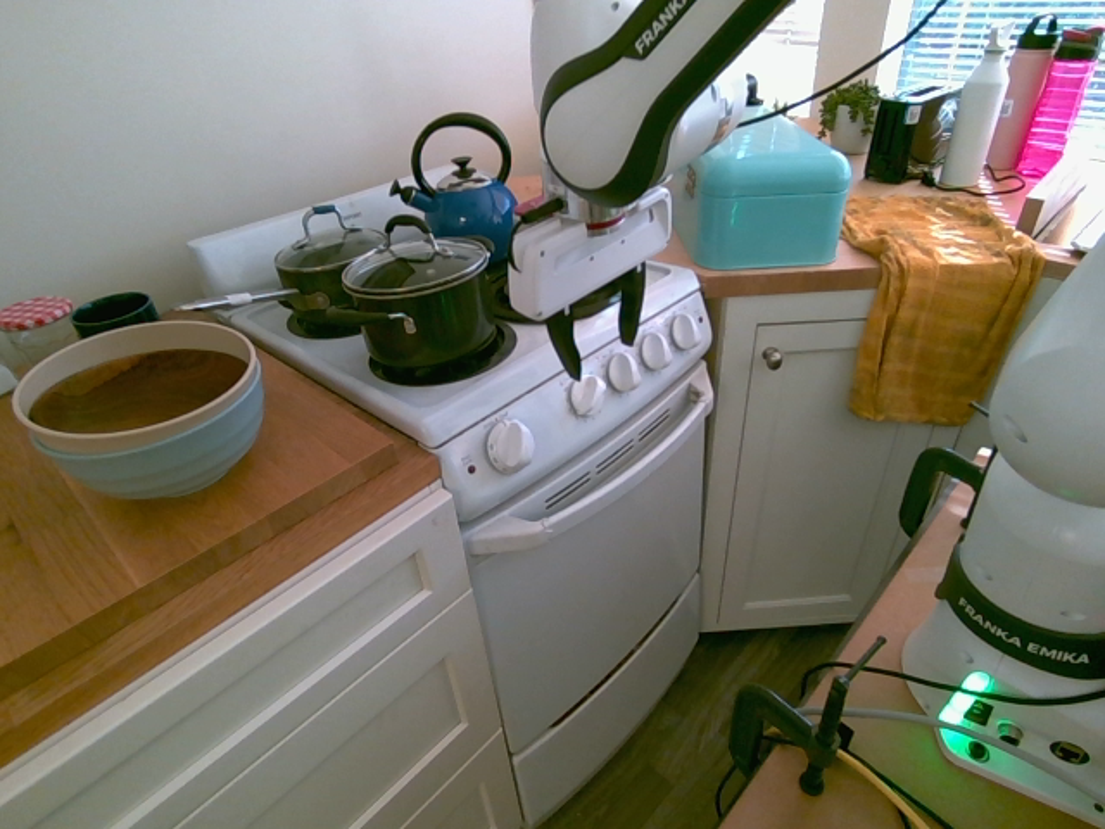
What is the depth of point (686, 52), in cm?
40.1
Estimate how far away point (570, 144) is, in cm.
46.0
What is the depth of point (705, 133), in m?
0.499
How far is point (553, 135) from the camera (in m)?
0.468
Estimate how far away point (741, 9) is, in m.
0.375
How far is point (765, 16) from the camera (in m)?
0.377
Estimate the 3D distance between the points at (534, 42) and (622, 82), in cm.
16.0
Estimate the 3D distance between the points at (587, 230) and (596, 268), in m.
0.043
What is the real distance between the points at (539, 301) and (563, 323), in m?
0.053
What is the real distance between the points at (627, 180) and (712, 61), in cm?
9.1
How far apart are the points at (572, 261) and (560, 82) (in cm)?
19.2
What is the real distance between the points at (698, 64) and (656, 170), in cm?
7.8
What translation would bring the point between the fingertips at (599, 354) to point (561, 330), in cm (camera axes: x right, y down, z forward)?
-4.2, -1.8, -7.1
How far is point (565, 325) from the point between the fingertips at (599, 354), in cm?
8.8
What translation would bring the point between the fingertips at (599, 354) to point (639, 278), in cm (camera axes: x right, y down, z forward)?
4.0, -7.8, -2.4
